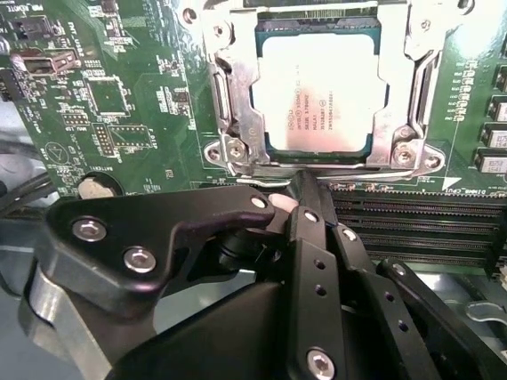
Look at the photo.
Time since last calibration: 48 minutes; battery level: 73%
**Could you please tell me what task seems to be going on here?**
A robot gripper seems to be working on a computer motherboard near its processor socket.

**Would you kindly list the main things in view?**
Black gripper, green circuit board, processor, metal socket frame, black slots, screws

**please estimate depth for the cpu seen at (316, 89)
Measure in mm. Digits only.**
130

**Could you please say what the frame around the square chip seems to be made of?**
It seems to be made of silvery metal.

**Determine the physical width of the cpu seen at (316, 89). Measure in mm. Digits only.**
49

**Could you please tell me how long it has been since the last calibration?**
48 minutes

